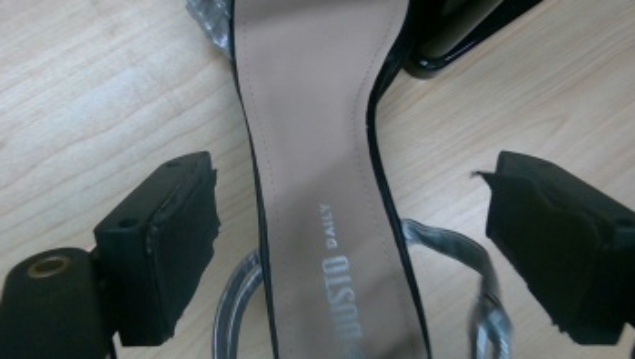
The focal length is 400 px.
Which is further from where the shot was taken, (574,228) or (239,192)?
(239,192)

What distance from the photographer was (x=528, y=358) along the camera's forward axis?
0.19 meters

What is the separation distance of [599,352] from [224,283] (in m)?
0.19

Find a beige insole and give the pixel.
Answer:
(326, 148)

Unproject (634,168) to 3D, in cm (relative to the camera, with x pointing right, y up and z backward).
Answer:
(16.8, 0.6, -20.5)

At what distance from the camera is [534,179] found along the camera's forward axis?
88 mm

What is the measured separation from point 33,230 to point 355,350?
0.15 m

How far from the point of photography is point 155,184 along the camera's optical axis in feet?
0.29

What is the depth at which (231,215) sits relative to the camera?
0.593 feet

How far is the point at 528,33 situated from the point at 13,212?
25.9 cm

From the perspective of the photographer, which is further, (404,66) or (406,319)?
(404,66)

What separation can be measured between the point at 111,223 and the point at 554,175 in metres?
0.09

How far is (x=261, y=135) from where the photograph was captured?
14.4cm

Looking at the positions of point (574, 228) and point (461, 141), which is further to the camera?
point (461, 141)

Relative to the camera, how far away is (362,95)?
14.3 cm

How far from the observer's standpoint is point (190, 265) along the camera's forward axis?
0.09 meters

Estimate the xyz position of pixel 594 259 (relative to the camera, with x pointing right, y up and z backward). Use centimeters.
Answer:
(5.0, -1.4, -6.9)

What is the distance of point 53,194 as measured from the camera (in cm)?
17.3
